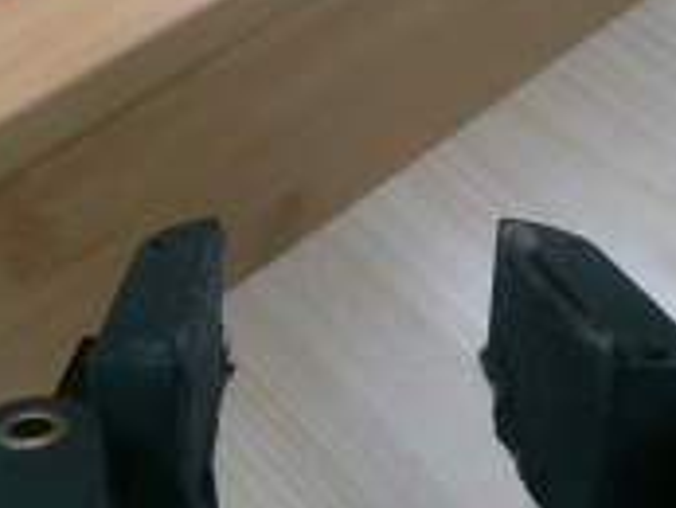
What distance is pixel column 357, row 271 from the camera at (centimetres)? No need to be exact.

20 centimetres

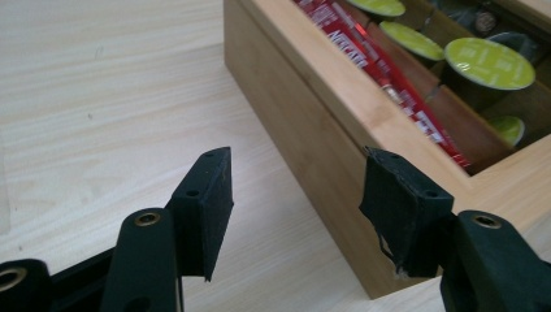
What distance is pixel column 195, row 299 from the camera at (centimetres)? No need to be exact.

16 centimetres

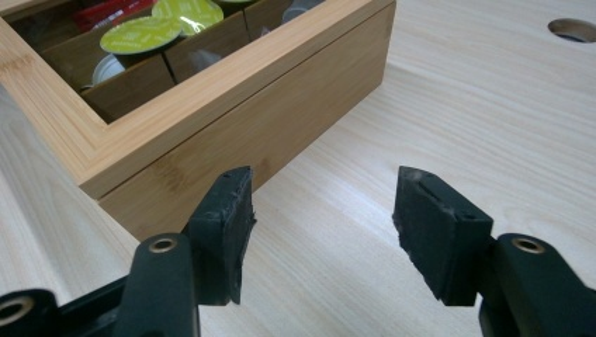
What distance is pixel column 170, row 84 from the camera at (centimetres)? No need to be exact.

21 centimetres

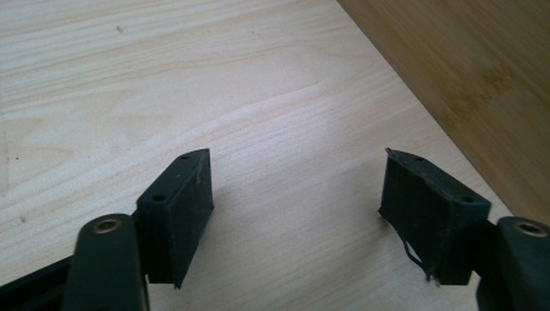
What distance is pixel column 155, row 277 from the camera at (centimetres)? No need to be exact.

7 centimetres

